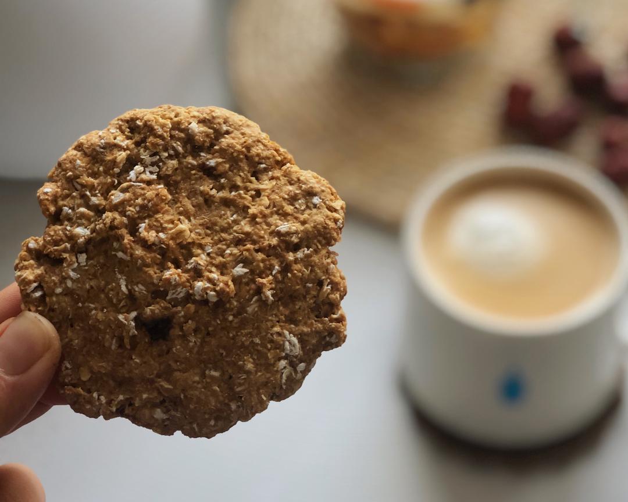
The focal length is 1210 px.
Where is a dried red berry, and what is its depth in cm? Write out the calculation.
Pixel: (557, 122)
Edge pixels: (534, 139), (581, 105)
Size in the image = sqrt((581 - 534)^2 + (139 - 105)^2) = 58 px
True size ≈ 2.2 cm
Distance = focal length * true size / size in the image = 1210 * 2.2 / 58 = 45.9 cm
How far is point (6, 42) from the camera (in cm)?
27.3
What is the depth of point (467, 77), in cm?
47.1
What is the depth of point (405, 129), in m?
0.457
